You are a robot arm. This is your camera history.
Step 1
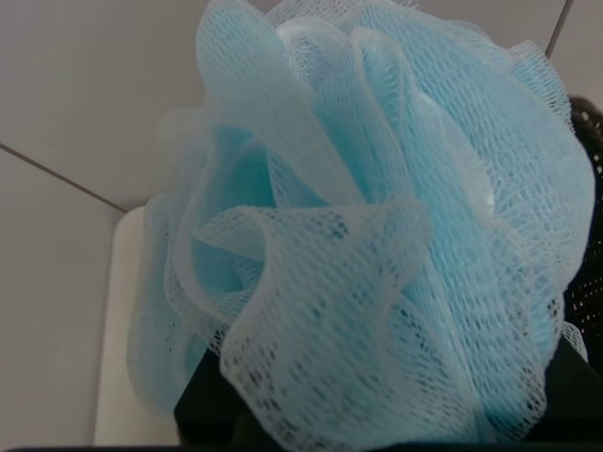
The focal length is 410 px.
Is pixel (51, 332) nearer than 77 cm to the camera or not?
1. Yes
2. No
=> 1
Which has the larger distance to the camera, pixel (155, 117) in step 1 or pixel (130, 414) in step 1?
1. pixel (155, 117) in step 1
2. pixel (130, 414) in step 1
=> 2
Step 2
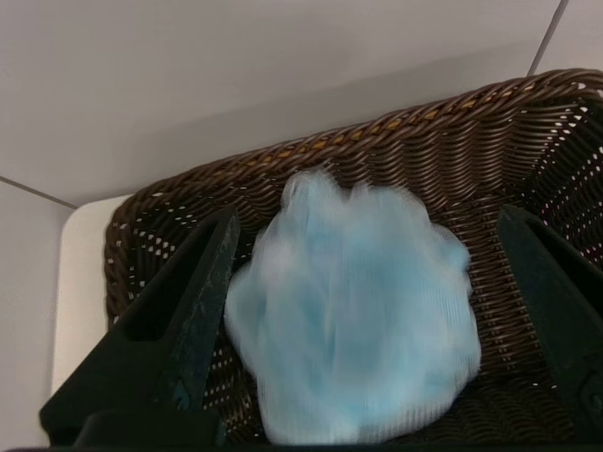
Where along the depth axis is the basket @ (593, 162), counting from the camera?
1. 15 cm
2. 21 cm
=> 2
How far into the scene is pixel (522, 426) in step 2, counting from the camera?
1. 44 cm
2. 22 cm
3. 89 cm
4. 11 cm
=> 2
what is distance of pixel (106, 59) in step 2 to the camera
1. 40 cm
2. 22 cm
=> 2
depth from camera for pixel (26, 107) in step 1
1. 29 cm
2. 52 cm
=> 1
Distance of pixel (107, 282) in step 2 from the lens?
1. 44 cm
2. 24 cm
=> 2
